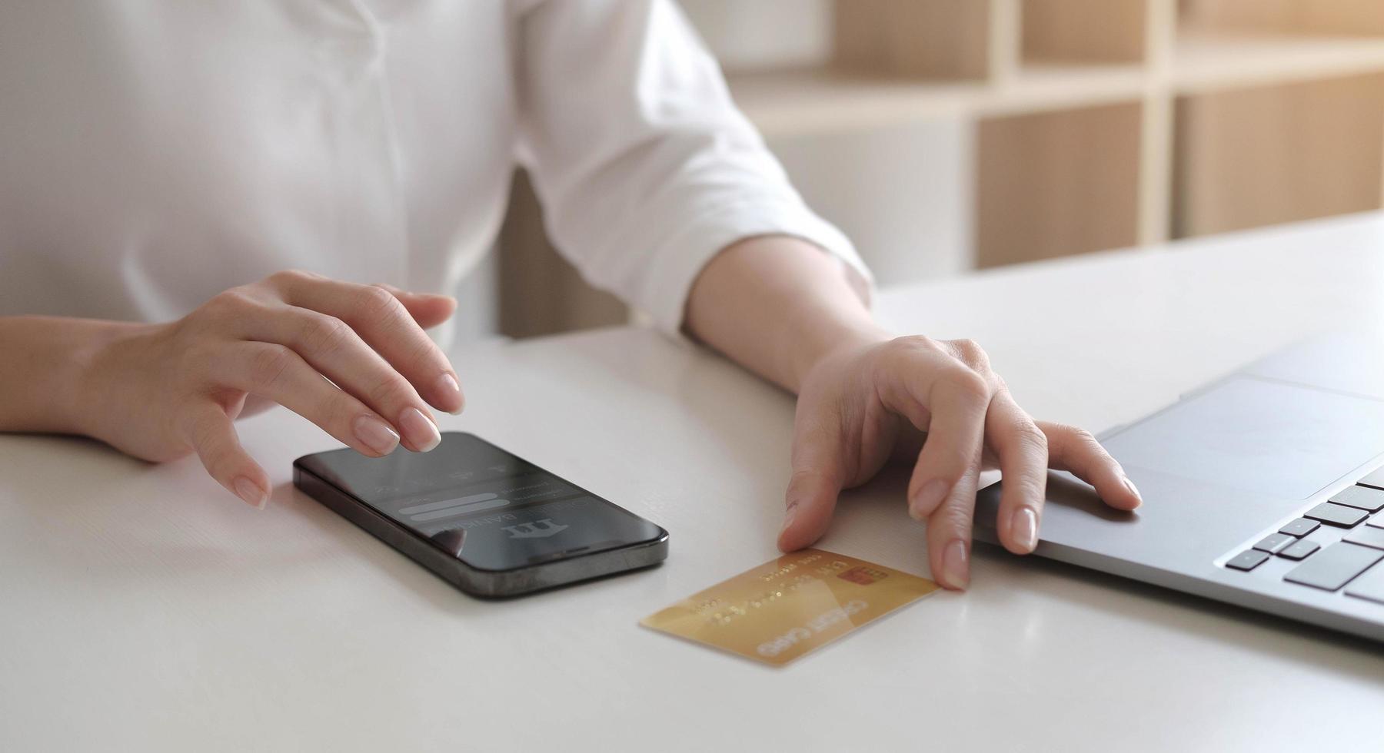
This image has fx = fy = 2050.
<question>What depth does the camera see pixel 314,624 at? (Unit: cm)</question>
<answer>66.1 cm</answer>
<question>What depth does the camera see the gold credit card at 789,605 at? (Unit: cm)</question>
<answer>66.9 cm</answer>
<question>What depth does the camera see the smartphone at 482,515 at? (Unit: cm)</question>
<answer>71.9 cm</answer>
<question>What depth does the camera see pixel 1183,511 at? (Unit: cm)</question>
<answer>70.9 cm</answer>
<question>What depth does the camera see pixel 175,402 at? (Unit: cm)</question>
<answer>76.5 cm</answer>
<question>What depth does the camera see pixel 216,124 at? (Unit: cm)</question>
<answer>95.7 cm</answer>
